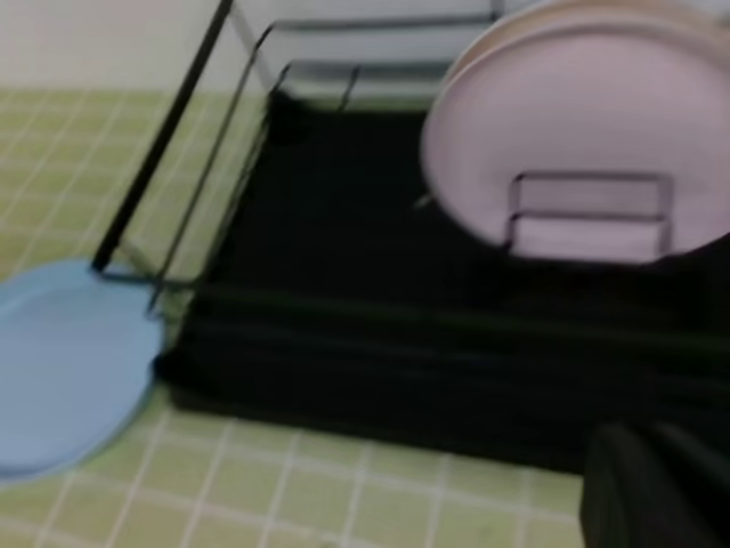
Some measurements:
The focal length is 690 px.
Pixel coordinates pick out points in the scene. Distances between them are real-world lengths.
(1) Give me the direct distance from point [529, 448] to point [533, 136].
Solution: Approx. 0.178 m
(2) Checking: how far is point [724, 367] from my camera right now?
Solution: Approx. 0.407 m
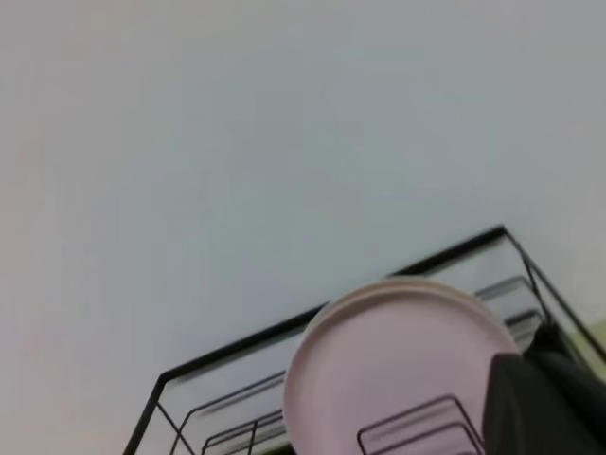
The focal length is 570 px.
(3) Give me the direct distance from point [313, 22] to point [124, 151].
Solution: Approx. 0.211 m
(4) Checking: how far is point [226, 107] from my camera right now?
Solution: Approx. 0.527 m
